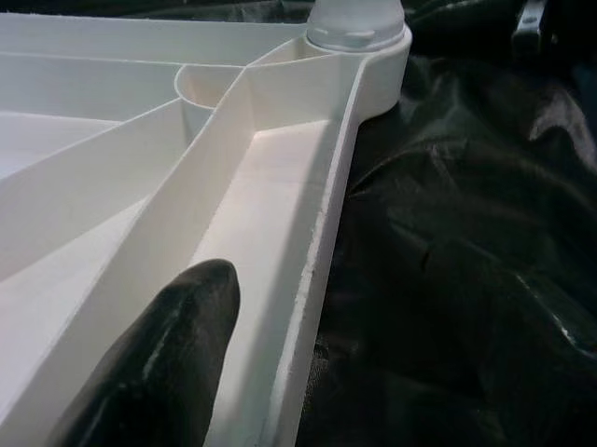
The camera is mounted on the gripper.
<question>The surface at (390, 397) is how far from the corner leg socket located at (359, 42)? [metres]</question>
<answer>I get 0.192 meters.</answer>
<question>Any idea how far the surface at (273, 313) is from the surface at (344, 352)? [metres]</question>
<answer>roughly 0.032 meters</answer>
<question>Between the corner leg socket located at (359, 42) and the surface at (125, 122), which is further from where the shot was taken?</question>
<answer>The corner leg socket located at (359, 42) is the more distant one.</answer>
